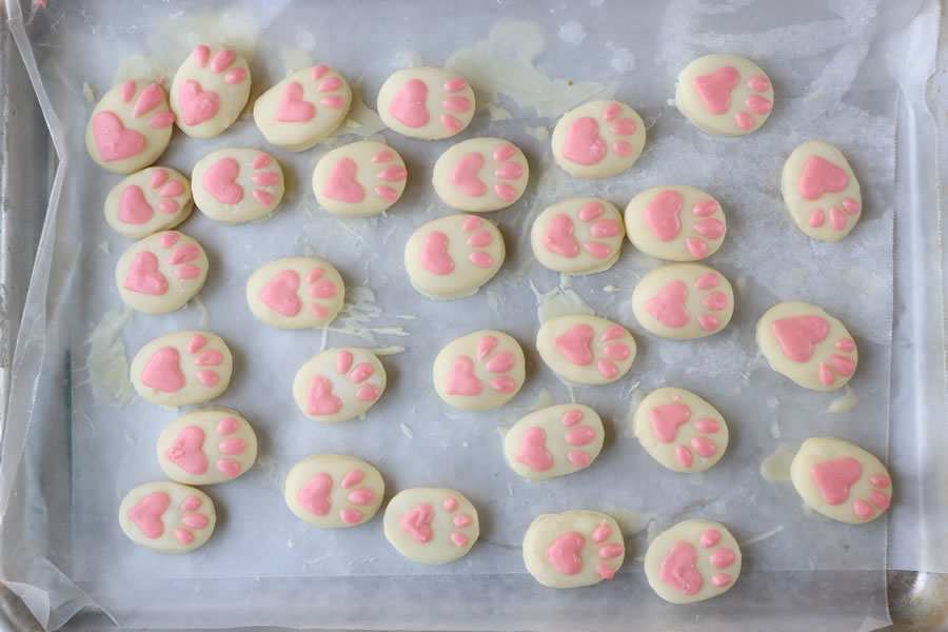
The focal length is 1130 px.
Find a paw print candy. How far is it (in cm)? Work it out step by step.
Position in the image: (807, 346)
Opposite edges: (762, 316), (851, 375)
Size in the image = sqrt((851 - 762)^2 + (375 - 316)^2) = 107 px
Real size ≈ 4.5 cm
Depth = focal length * real size / size in the image = 1130 * 4.5 / 107 = 47.5 cm
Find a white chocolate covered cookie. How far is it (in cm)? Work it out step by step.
Position in the image: (573, 549)
Opposite edges: (524, 552), (624, 545)
Size in the image = sqrt((624 - 524)^2 + (552 - 545)^2) = 100 px
Real size ≈ 4.2 cm
Depth = focal length * real size / size in the image = 1130 * 4.2 / 100 = 47.5 cm
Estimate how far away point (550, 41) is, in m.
0.49
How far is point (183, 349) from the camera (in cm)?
48.8
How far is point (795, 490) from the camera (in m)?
0.48
